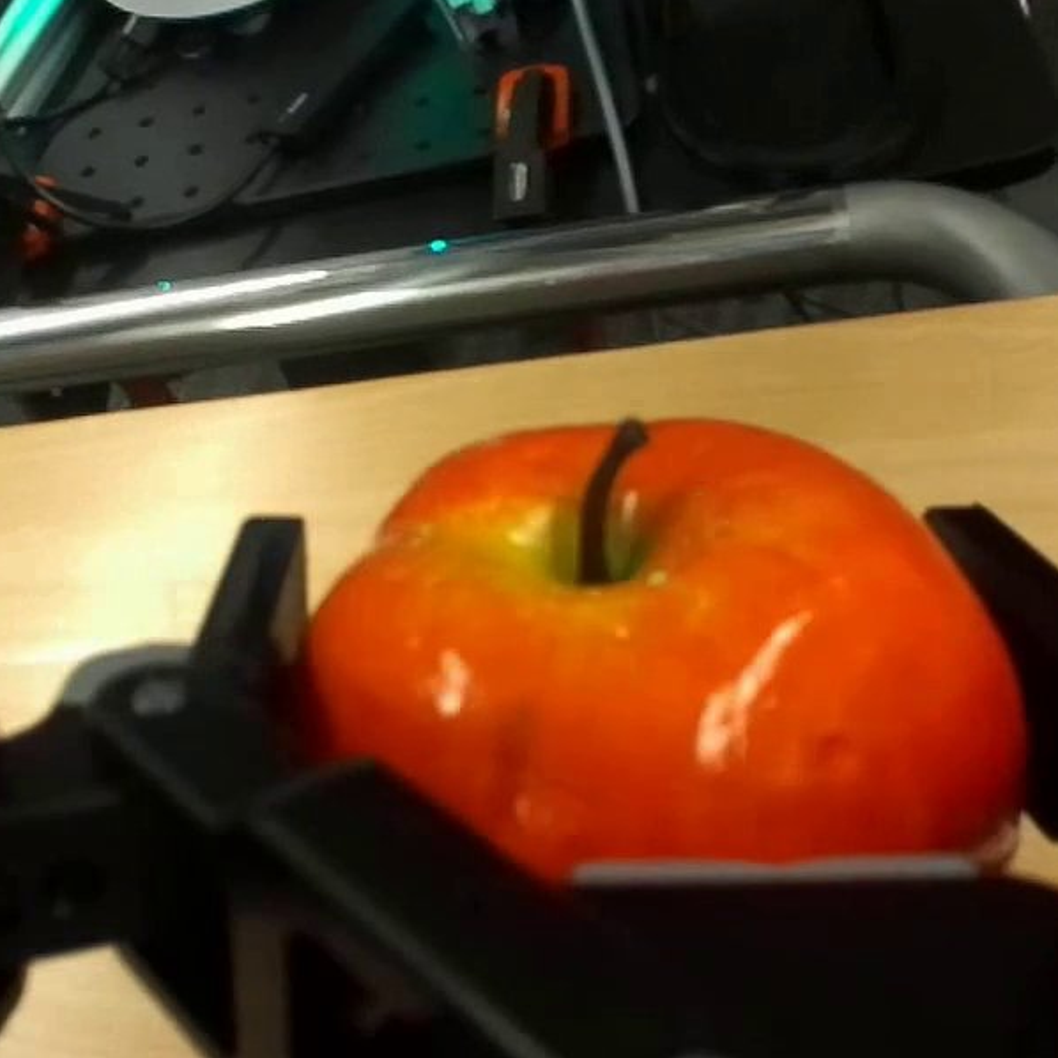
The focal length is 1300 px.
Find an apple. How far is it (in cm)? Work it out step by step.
Position in the image: (687, 671)
Edges: (311, 666), (994, 625)
Apparent span = √((994 − 311)² + (666 − 625)²) = 684 px
Physical span ≈ 7.0 cm
Depth = focal length × physical span / apparent span = 1300 × 7.0 / 684 = 13.3 cm
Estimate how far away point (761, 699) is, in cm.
12.0
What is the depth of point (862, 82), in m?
0.520
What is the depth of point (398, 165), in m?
0.565
